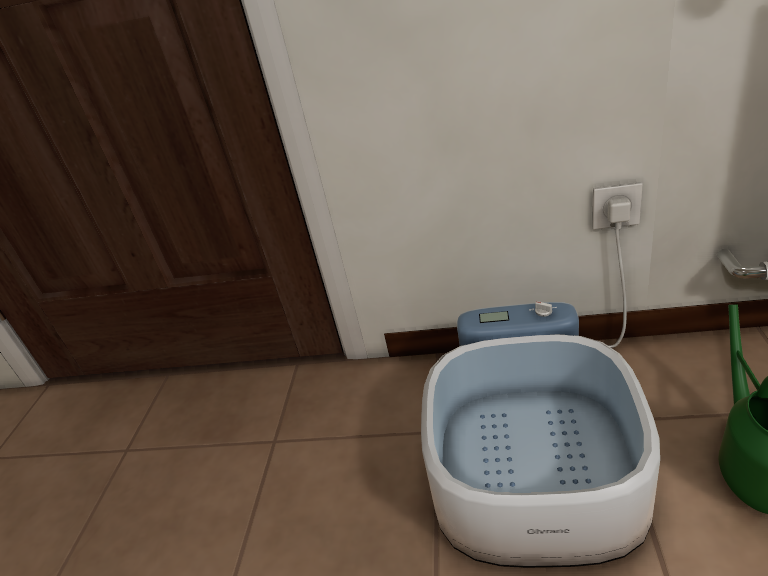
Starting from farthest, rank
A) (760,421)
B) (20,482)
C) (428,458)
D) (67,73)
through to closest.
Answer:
(20,482), (67,73), (760,421), (428,458)

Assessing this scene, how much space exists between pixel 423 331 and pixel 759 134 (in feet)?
2.33

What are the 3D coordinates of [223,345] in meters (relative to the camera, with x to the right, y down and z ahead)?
(-0.379, 0.136, 1.361)

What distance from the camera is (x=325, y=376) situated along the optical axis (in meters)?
1.30

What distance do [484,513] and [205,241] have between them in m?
0.77

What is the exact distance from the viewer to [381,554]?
3.037ft

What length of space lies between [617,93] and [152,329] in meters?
1.09

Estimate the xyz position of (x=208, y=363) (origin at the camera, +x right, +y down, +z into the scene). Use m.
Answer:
(-0.426, 0.183, 1.399)

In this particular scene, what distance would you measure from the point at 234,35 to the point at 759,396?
39.71 inches

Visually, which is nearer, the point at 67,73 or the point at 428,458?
the point at 428,458

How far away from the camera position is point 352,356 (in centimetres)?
132.8

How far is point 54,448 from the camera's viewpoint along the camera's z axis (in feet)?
4.16

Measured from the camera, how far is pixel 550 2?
87.5 cm

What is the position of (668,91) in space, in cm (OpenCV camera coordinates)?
(46.2, -31.9, 93.6)

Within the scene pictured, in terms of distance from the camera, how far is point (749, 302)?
45.33 inches

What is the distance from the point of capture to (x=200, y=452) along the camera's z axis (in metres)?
1.18

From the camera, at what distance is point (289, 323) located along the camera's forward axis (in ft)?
4.28

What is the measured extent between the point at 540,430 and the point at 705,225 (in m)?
0.49

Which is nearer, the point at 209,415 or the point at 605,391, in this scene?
the point at 605,391

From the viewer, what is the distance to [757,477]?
0.84 meters

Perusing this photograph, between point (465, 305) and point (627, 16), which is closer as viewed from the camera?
point (627, 16)

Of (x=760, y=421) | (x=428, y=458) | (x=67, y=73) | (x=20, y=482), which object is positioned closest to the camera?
(x=428, y=458)

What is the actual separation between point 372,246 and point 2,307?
899 mm
